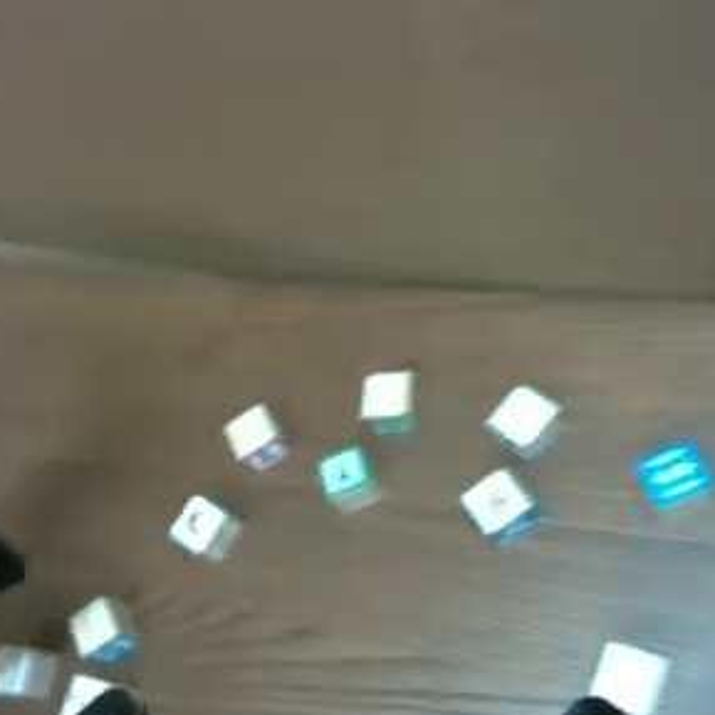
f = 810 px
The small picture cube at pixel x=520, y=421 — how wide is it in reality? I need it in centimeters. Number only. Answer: 3.8
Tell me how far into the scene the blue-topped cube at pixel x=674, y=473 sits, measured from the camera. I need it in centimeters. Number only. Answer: 44.4
